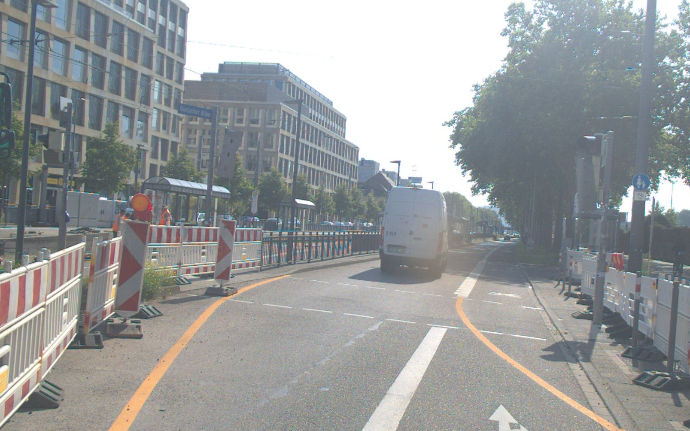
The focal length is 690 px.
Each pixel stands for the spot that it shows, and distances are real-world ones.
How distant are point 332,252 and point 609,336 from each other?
14.1 meters

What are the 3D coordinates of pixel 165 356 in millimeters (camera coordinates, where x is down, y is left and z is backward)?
(1365, 1821, -7092)

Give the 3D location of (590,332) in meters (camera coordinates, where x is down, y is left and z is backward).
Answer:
(1.84, -4.08, -11.36)

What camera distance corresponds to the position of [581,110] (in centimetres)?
3997

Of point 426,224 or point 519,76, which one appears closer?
point 426,224

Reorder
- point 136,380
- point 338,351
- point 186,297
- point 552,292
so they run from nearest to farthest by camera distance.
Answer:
point 136,380, point 338,351, point 186,297, point 552,292

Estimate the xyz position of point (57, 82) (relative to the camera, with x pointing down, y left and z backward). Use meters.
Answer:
(-10.87, 24.57, -60.14)

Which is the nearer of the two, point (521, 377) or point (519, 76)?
point (521, 377)

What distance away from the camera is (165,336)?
26.9 feet

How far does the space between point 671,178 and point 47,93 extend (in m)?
50.1

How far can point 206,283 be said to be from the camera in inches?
498

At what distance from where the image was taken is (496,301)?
15.8 metres

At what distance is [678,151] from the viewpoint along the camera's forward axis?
45.1 m

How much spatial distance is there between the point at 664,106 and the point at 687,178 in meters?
9.75

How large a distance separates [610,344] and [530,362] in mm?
2438

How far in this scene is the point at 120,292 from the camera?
326 inches

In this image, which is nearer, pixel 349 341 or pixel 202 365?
pixel 202 365

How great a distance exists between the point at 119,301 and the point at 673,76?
44549 mm

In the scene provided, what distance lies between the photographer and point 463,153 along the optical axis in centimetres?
4421

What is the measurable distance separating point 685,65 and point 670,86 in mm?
1801

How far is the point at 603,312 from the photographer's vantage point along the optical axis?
1292 cm

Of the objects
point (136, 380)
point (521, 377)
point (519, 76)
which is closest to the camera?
point (136, 380)

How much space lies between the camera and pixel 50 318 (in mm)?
5573
